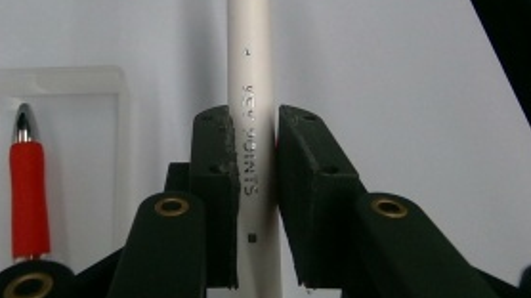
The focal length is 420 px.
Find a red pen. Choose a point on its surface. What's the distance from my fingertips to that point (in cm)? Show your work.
Where the fingertips would meet: at (253, 140), depth ≈ 11.4 cm
Red pen: at (27, 190), depth ≈ 14.1 cm
Ahead = object depth - fingertip depth = 14.1 - 11.4 = 2.7 cm
Right of the fingertips ≈ -7.4 cm
Down from the fingertips ≈ 1.9 cm
Distance = √(ahead² + right² + down²) = √(2.7² + (-7.4)² + 1.9²) = 8.1 cm
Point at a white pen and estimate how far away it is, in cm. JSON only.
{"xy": [249, 56], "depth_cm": 9.7}
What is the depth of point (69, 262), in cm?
14.3
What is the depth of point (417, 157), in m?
0.160
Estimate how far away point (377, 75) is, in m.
0.171
